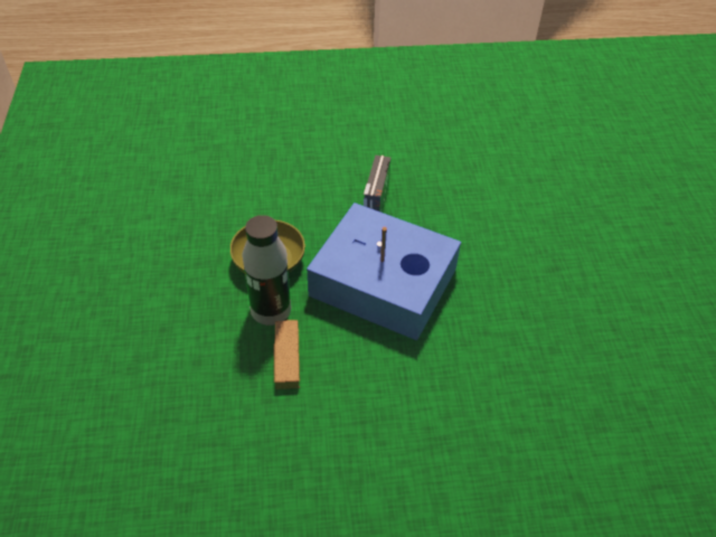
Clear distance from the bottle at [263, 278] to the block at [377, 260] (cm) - 2.2 cm
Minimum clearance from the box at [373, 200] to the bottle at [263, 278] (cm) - 14.8 cm
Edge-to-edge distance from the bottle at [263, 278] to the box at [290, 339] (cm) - 0.6 cm
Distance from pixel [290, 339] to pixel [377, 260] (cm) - 12.6 cm
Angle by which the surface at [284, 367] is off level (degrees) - 0 degrees
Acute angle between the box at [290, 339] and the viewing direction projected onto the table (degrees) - 5 degrees
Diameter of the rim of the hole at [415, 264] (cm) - 3.2 cm
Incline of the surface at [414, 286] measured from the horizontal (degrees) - 0 degrees
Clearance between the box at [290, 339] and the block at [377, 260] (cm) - 4.3 cm
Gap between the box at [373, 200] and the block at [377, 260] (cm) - 2.1 cm
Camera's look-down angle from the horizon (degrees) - 50 degrees
